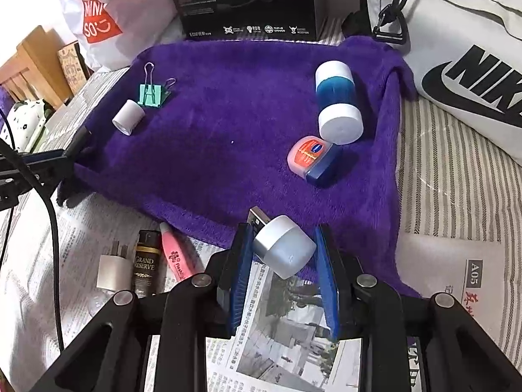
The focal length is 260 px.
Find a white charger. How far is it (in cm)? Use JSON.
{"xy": [111, 271], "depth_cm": 15.7}
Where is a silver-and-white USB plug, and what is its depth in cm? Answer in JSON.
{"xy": [285, 252], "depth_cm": 11.0}
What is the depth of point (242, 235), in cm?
10.4
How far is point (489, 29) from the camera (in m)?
0.137
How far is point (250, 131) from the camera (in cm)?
24.0
